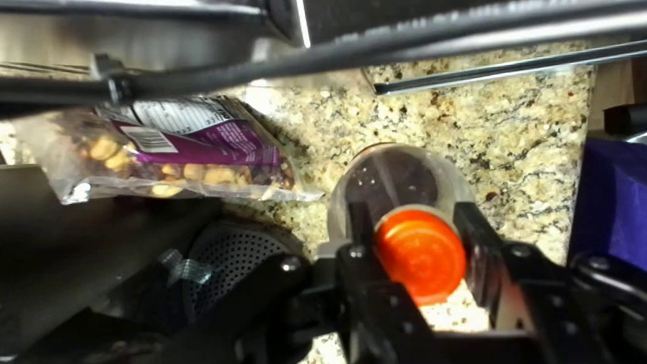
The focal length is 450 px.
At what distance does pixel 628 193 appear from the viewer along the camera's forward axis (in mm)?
444

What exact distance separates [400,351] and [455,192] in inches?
4.76

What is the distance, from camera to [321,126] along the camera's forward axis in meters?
0.416

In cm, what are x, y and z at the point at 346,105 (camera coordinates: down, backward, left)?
(-6.9, -41.0, -2.0)

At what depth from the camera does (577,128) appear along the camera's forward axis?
385 millimetres

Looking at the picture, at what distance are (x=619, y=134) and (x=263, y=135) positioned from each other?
507mm

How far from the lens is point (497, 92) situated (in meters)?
0.389

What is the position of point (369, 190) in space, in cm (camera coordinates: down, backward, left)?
(0.4, -19.1, -1.9)

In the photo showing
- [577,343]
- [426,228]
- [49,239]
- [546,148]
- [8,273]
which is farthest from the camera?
[546,148]

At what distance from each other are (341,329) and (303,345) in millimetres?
13

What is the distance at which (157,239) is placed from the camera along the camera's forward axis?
0.314 metres

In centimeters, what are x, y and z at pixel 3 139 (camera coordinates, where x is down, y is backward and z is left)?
(-4.0, -43.7, 30.2)

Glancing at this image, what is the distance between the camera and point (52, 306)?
0.667 feet

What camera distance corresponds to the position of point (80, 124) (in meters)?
0.286

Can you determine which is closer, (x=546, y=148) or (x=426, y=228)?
(x=426, y=228)

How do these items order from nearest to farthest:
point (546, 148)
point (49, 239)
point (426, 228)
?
1. point (426, 228)
2. point (49, 239)
3. point (546, 148)

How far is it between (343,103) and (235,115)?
97mm

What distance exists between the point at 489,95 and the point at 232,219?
0.261 metres

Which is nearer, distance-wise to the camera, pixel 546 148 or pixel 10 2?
pixel 10 2

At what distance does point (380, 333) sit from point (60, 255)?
0.667 ft

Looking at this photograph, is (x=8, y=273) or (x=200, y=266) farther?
(x=200, y=266)

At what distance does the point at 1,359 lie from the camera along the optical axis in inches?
6.65

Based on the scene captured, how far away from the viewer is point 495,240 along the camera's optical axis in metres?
0.141
